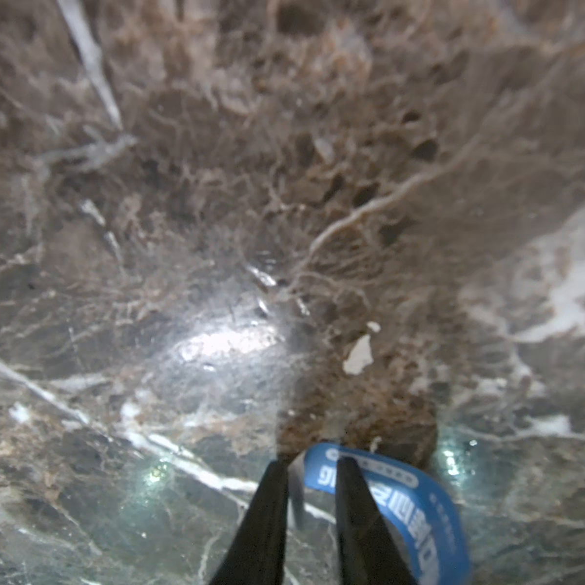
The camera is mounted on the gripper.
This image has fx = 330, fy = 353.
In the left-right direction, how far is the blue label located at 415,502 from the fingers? 28 mm to the right
